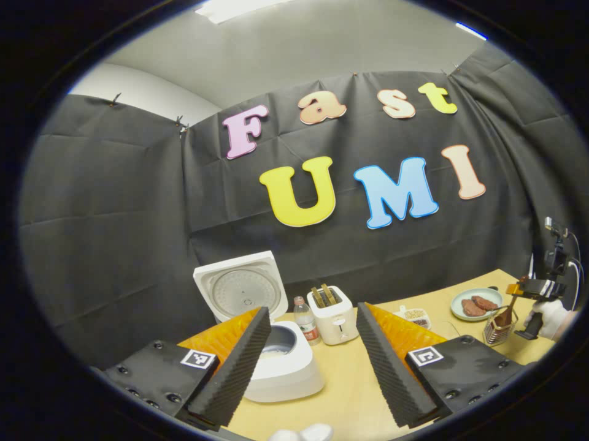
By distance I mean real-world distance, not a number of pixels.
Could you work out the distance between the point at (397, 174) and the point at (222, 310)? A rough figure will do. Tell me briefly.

About 98 centimetres apart.

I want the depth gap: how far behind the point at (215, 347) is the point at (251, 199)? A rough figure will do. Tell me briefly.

About 93 centimetres.

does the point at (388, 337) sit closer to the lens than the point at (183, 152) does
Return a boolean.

true

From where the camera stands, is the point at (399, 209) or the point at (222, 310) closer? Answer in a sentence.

The point at (222, 310) is nearer the lens.

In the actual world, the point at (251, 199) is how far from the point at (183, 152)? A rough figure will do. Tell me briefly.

About 73 centimetres.

